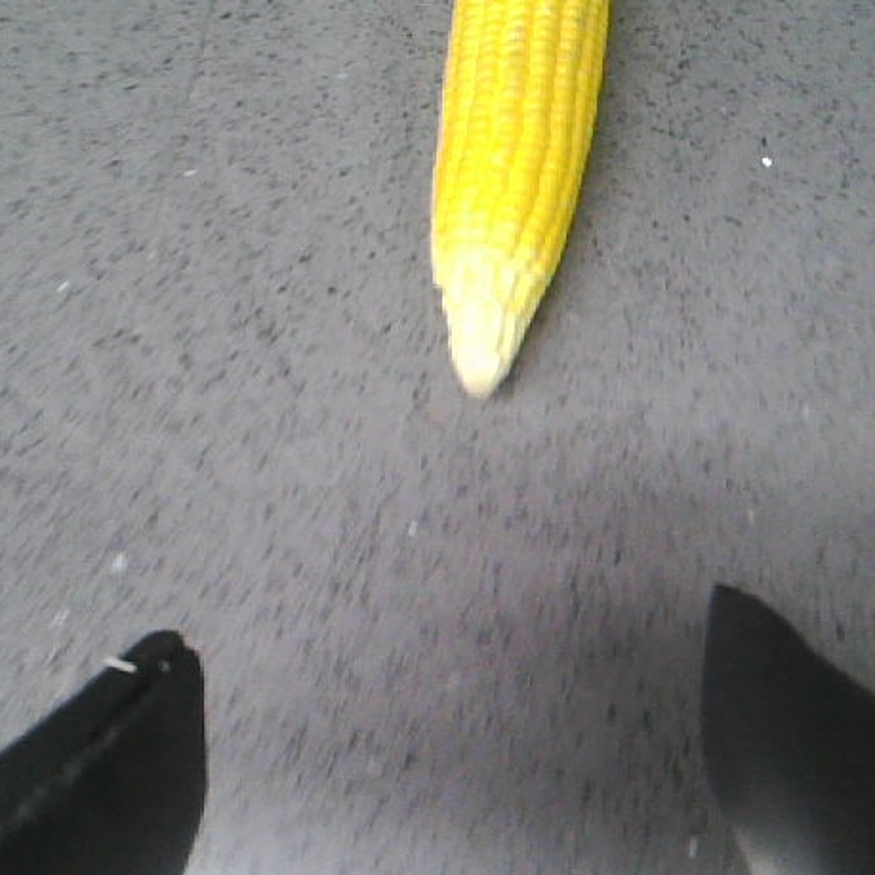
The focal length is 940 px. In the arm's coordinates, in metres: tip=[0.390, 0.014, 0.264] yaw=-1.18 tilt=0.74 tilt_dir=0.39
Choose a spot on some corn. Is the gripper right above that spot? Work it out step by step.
Corn: at (527, 58)
Where the gripper would land: (470, 757)
Error right in the image ~ 0.023 m
Error up in the image ~ 0.190 m
Image right, in the arm's axes = (cos(yaw), sin(yaw)) = (cos(-1.18), sin(-1.18)) = (0.381, -0.925)
Image up, in the arm's axes = (-sin(yaw), cos(yaw)) = (0.925, 0.381)
Move = error right * image right + error up * image up = 0.023 * (0.381, -0.925) + 0.190 * (0.925, 0.381) = (0.185, 0.051) m
Target = tip + move = (0.390, 0.014) + (0.185, 0.051) = (0.575, 0.065) m
Distance to move = sqrt(0.185**2 + 0.051**2) = 0.192 m
Lined up (within 0.02 m)? 0.192 >= 0.02, so no
